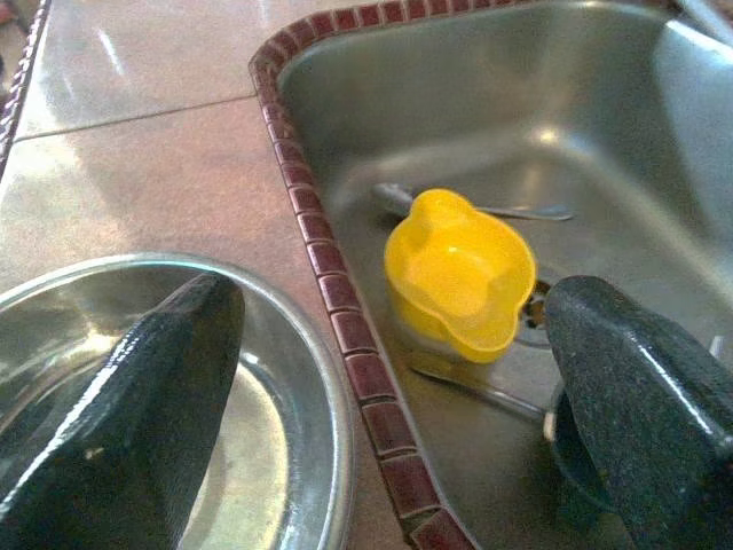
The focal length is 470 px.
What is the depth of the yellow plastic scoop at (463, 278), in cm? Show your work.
Physical size ~ 10.5 cm
Opposite edges: (392, 234), (518, 313)
Size in pixels = sqrt((518 - 392)**2 + (313 - 234)**2) = 149 px
Depth = focal length * physical size / size in pixels = 470 * 10.5 / 149 = 33.1 cm
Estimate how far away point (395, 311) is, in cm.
34.3
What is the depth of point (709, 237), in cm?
36.8
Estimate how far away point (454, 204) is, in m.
0.364
